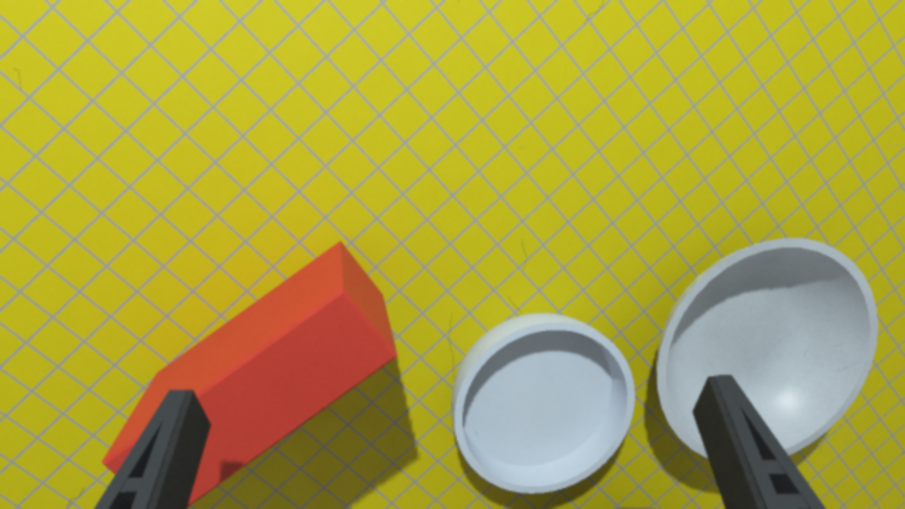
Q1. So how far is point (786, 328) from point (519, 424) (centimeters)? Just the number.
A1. 10.5

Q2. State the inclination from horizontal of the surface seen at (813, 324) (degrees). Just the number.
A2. 43

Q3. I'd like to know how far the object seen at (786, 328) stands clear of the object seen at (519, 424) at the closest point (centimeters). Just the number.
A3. 0.7

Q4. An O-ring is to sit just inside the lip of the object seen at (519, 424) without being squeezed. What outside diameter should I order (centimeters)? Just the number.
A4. 5.7

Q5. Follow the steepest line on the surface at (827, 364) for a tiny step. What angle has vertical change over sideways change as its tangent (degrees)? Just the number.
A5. 53

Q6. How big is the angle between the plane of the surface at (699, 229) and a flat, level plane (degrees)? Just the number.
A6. 0

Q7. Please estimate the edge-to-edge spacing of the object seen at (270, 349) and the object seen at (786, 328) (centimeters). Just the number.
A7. 8.8

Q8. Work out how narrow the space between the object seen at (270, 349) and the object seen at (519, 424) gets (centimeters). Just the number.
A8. 3.4

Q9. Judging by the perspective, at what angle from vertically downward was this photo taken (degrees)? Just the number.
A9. 18

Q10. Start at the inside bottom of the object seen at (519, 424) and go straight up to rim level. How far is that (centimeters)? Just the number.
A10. 1.1

